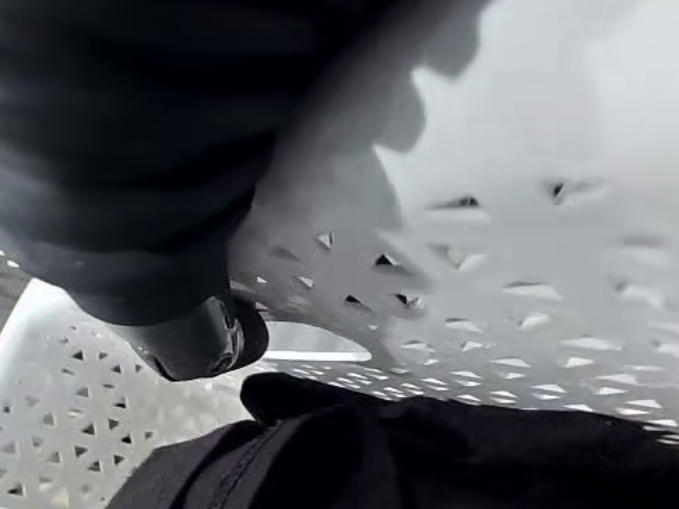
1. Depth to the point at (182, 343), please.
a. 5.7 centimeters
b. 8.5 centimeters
b. 8.5 centimeters
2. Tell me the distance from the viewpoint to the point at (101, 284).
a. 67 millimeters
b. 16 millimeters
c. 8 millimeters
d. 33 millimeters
a. 67 millimeters
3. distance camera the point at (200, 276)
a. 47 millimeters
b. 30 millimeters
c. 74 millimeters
c. 74 millimeters
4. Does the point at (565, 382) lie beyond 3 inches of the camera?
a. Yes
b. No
a. Yes
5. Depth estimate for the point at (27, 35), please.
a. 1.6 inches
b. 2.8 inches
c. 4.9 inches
a. 1.6 inches
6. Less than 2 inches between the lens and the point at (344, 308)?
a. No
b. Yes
a. No
